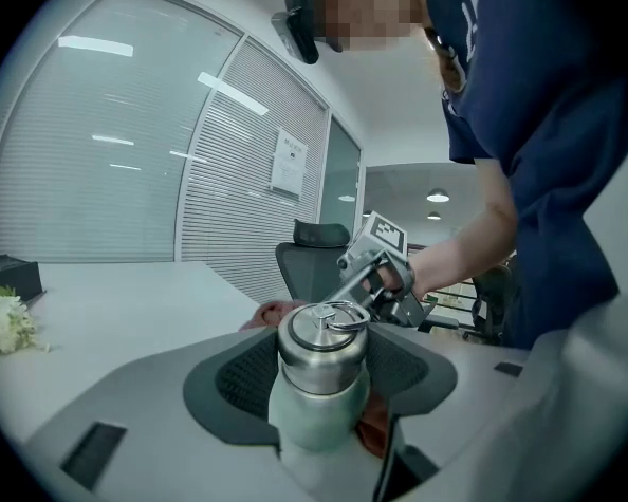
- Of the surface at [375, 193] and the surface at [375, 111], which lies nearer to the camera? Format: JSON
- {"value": "surface at [375, 111]"}
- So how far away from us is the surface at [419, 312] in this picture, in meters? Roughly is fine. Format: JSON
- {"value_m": 0.2}
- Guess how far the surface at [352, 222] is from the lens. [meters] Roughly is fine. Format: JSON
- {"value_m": 2.2}
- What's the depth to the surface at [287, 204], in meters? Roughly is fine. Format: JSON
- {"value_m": 1.2}
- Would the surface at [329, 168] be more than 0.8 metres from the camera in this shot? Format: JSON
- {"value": true}
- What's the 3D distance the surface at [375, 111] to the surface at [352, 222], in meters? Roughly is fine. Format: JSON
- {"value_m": 2.1}
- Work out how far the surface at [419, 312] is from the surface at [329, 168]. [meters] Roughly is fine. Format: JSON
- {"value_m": 1.7}
